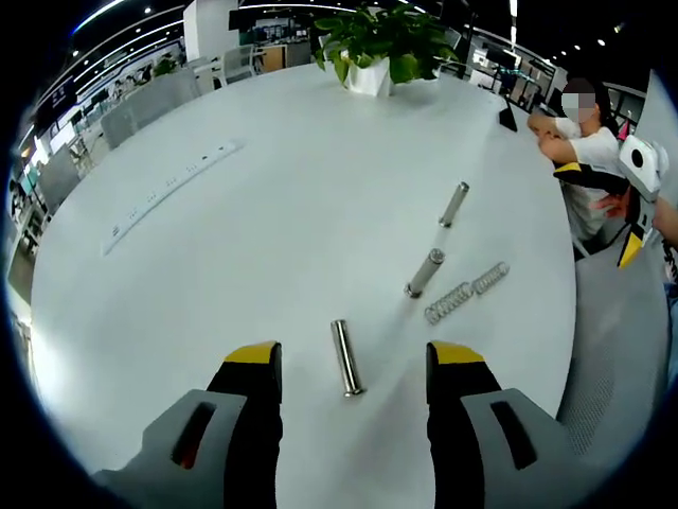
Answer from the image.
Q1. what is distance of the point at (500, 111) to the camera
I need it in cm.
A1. 66.1 cm.

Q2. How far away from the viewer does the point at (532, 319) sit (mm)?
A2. 175 mm.

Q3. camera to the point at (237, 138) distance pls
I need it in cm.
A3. 34.2 cm.

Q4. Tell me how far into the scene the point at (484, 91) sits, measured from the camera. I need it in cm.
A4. 102.1 cm.

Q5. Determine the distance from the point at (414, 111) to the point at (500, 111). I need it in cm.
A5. 57.8 cm.

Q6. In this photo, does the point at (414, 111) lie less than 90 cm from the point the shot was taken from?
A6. Yes.

